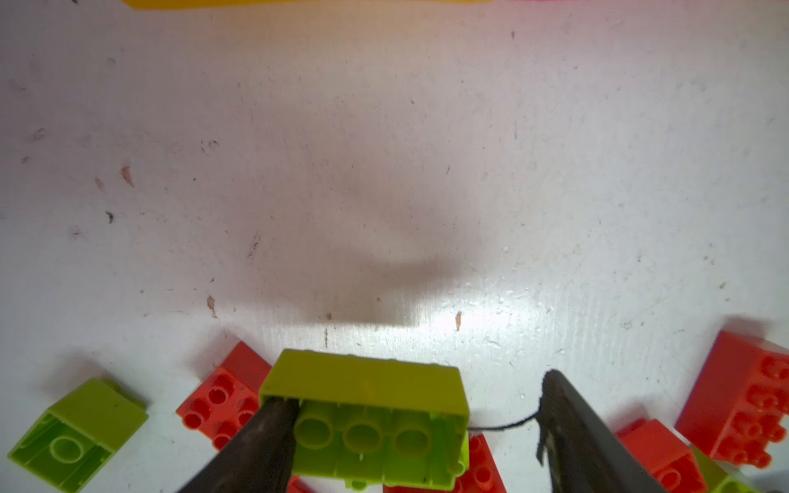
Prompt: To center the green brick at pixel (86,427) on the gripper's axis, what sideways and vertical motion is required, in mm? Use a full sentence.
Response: Aligning the claw with the green brick at pixel (86,427) in gripper coordinates takes 133 millimeters to the left and 33 millimeters down.

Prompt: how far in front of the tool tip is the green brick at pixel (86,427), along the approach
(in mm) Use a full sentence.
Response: Along the gripper's pointing direction, the green brick at pixel (86,427) lies ahead of the fingertips by 13 millimeters.

